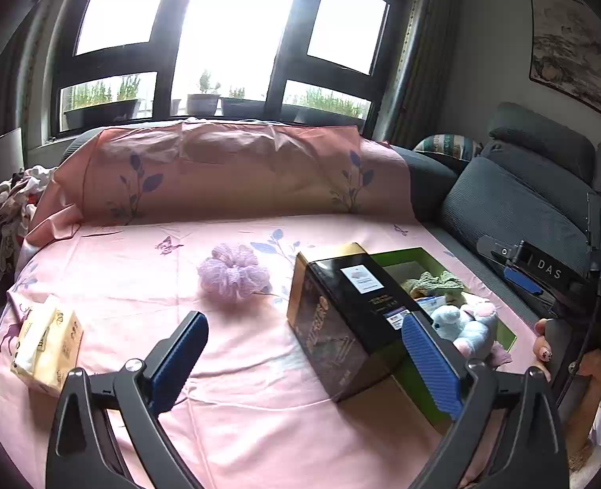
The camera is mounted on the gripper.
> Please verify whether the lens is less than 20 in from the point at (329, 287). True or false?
True
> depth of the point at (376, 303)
8.7 in
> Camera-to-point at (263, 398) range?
9.2 in
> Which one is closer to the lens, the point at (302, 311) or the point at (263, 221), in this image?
The point at (302, 311)
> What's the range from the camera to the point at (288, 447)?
7.3 in
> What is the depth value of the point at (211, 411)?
8.1 in
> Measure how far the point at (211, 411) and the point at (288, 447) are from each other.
3.6 in
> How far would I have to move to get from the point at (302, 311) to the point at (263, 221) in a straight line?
12.7 in
